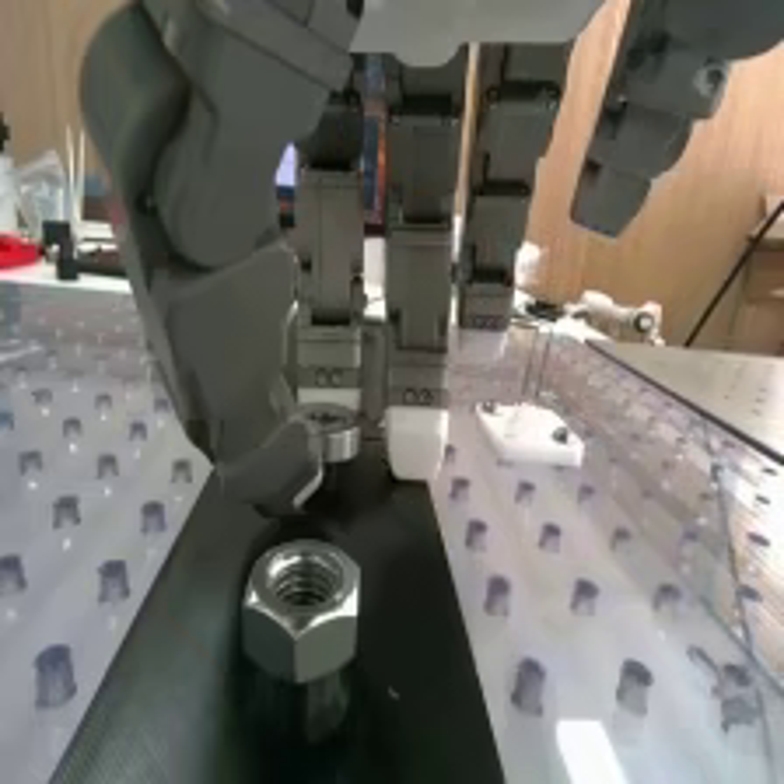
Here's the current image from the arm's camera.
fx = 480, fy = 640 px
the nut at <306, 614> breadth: 0.018 metres.
